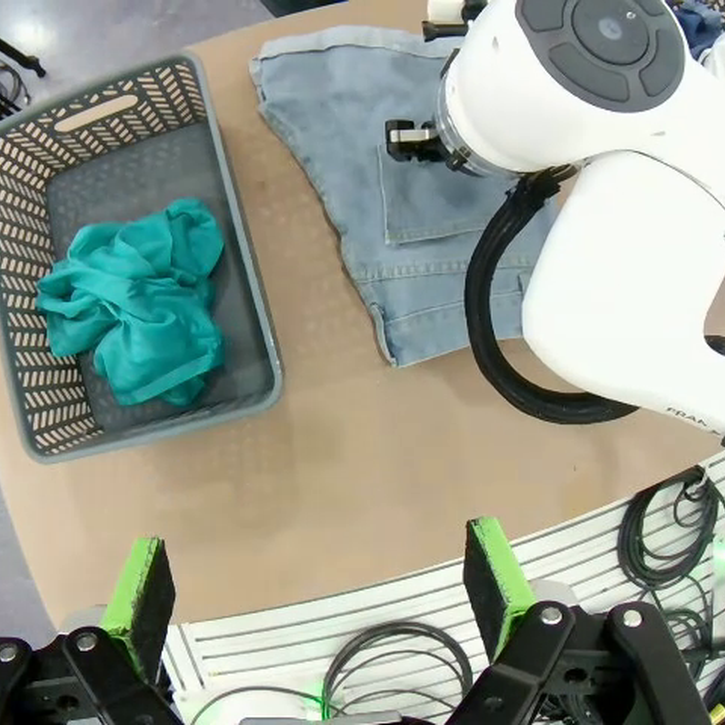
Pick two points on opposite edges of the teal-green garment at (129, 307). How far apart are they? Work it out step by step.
Real size: about 16.1 cm
Edge pixels: (129, 222), (129, 404)
Size in the image = 404 - 222 = 182 px
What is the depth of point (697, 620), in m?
0.616
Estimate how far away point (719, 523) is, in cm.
61.6
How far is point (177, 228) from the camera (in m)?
0.461
